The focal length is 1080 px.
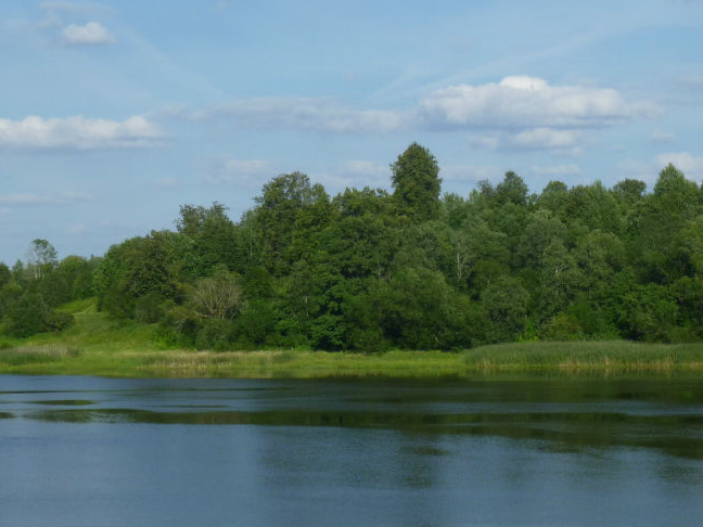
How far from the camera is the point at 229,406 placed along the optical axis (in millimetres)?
63863

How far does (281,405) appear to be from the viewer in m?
63.3

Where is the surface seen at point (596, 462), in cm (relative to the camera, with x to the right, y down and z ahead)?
(839, 684, 3649)

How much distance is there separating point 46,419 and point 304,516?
1298 inches

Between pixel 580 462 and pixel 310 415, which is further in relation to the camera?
pixel 310 415

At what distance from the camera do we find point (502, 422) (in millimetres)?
50032

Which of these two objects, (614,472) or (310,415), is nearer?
(614,472)

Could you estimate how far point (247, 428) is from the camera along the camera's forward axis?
51.5 meters

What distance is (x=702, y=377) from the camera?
7258cm

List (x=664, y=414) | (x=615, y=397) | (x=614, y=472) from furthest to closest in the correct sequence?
(x=615, y=397) → (x=664, y=414) → (x=614, y=472)

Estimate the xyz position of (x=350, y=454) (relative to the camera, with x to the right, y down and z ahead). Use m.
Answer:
(0.04, 7.25, 41.32)

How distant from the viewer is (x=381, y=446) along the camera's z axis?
43.3 metres

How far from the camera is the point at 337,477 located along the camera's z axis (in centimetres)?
3621

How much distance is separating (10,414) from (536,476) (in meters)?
36.7

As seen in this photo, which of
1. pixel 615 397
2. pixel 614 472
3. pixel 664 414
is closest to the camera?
pixel 614 472

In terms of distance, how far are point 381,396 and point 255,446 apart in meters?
22.9

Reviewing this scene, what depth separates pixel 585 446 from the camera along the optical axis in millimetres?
40651

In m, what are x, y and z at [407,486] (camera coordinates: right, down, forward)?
(1.76, 6.87, 33.47)

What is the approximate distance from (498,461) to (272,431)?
1514cm

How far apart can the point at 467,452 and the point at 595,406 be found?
17938 mm

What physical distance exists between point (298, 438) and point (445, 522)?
20017 mm

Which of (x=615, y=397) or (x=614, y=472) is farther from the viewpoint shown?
(x=615, y=397)

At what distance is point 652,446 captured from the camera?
39748mm
